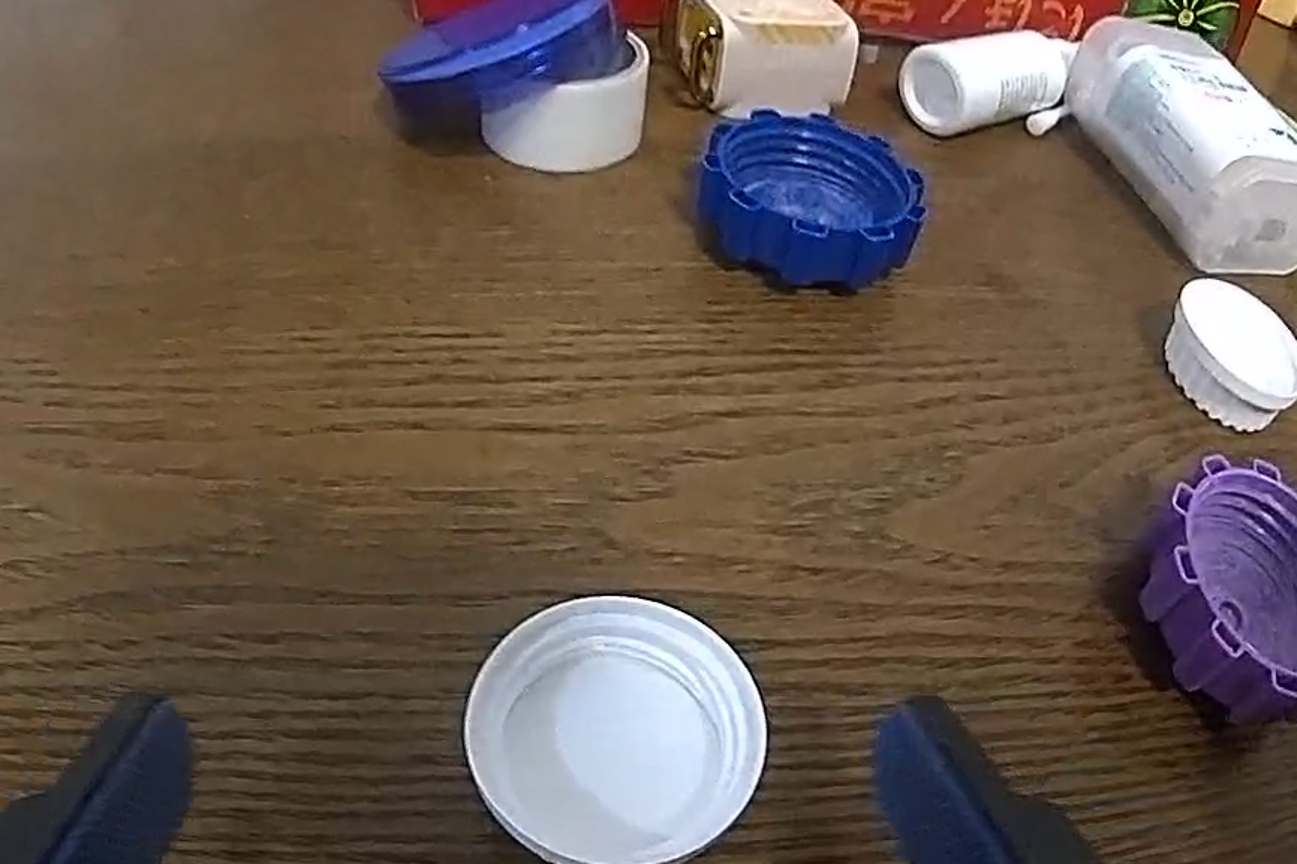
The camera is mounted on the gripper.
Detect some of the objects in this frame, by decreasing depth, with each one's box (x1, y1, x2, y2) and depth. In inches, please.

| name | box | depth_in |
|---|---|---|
| small white bottle | [897, 31, 1077, 138] | 9.3 |
| white tape roll | [482, 31, 650, 174] | 8.7 |
| blue scalloped cap | [696, 112, 927, 289] | 8.0 |

